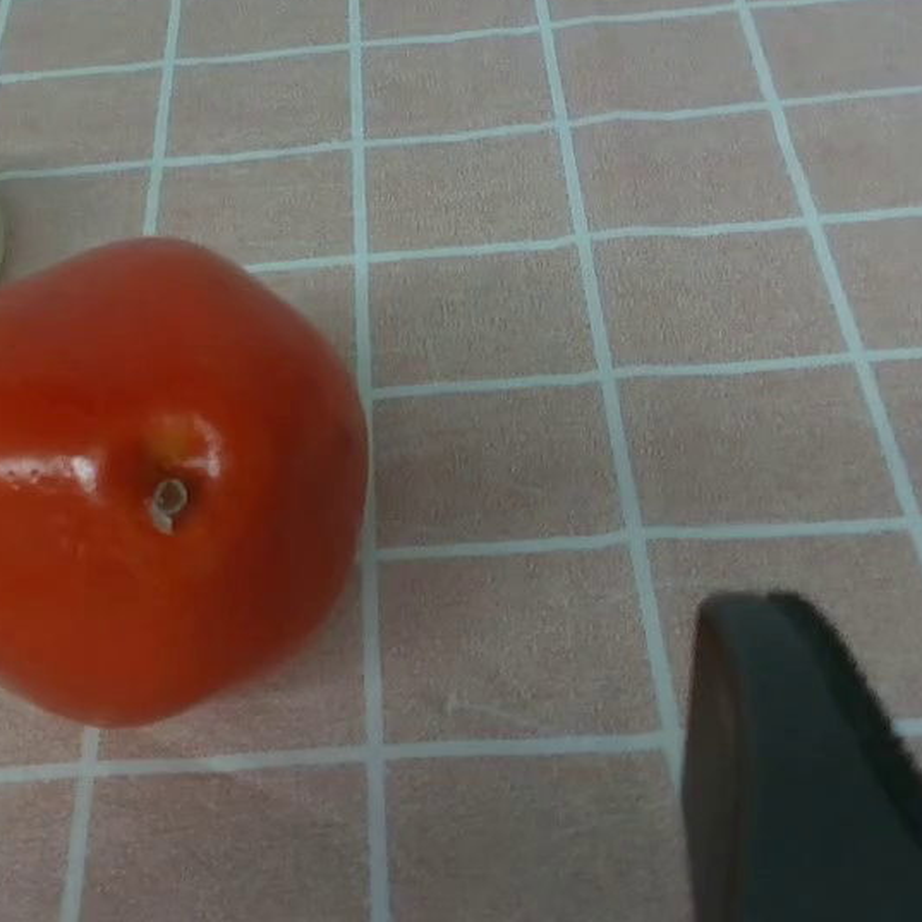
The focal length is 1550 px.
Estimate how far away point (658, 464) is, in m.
0.294
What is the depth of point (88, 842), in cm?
25.8
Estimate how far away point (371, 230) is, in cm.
35.0
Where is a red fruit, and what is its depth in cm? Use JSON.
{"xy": [121, 430], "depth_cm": 22.7}
